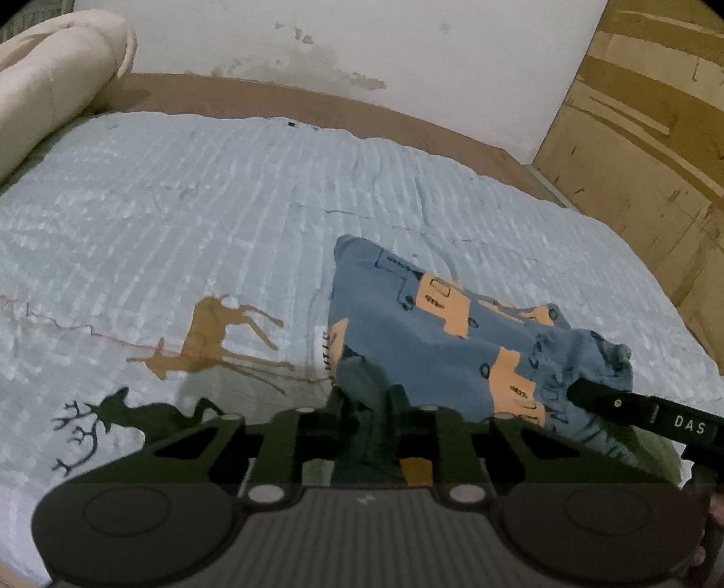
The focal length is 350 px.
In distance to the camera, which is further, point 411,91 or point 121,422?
point 411,91

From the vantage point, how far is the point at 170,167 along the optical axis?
0.33m

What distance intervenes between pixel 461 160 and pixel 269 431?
932mm

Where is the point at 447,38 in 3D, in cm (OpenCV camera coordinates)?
(31.4, -97.4, 99.9)

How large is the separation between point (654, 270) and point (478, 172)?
57.5cm

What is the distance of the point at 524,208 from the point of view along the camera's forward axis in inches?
20.21

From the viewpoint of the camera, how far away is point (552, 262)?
0.41 metres

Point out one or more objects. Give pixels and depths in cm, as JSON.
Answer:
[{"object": "pants", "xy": [425, 334], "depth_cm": 19.0}, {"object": "pale quilt", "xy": [226, 200], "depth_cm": 30.3}]

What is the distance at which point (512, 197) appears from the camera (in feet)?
1.76

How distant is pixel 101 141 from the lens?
344 mm

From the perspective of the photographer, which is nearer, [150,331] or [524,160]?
[150,331]

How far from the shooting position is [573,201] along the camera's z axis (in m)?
1.06

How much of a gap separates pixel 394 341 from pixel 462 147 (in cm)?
102.3

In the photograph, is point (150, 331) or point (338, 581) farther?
point (150, 331)

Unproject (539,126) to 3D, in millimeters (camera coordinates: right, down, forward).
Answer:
(764, -742, 1218)

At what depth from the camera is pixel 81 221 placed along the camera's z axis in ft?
0.74

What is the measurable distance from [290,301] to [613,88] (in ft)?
4.50

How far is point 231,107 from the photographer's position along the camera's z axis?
2.390 feet
